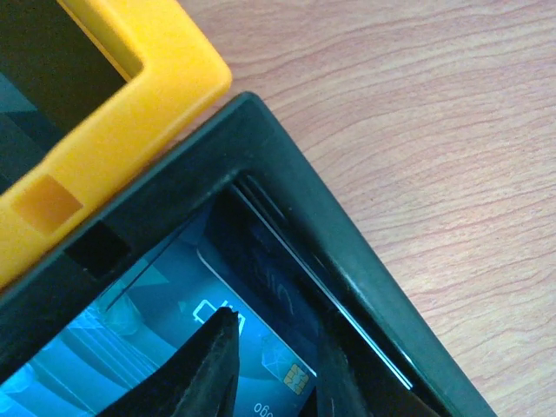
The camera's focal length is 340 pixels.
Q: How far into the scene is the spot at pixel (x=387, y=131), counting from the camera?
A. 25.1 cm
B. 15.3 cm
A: B
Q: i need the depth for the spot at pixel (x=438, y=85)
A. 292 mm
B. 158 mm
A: B
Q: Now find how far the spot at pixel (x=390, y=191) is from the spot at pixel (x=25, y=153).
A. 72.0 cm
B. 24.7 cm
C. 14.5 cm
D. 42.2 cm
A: C
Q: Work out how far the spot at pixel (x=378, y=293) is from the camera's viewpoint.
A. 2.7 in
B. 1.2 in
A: A
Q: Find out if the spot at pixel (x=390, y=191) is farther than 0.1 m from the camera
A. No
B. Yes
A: B
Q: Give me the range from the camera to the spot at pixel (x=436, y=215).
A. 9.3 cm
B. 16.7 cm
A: B
